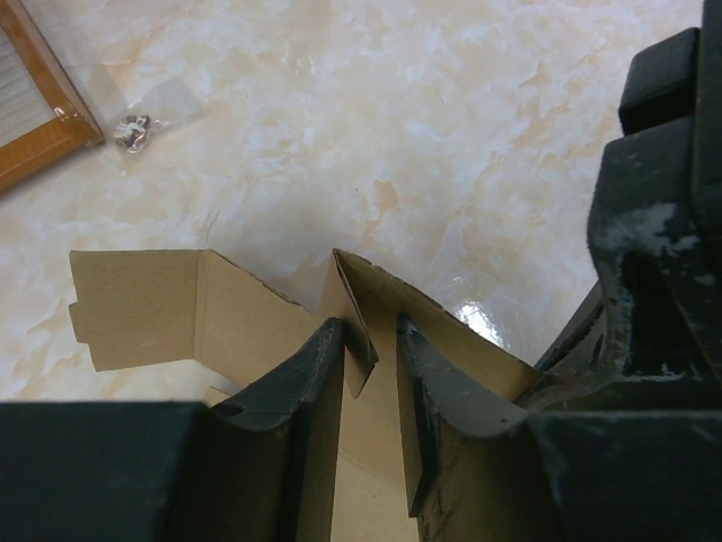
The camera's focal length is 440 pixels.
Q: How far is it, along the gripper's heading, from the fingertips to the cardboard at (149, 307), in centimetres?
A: Roughly 3.5 centimetres.
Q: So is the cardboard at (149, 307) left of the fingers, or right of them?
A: Left.
